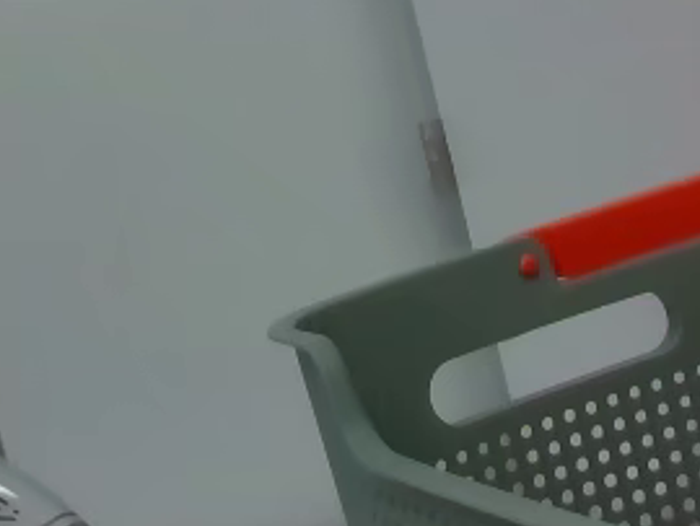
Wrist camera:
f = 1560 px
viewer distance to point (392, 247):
0.94 meters
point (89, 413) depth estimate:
0.88 meters
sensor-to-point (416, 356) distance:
0.62 meters
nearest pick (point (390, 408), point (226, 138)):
Point (390, 408)
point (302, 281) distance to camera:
0.92 meters
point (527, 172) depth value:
0.87 meters
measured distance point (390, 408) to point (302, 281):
0.32 meters
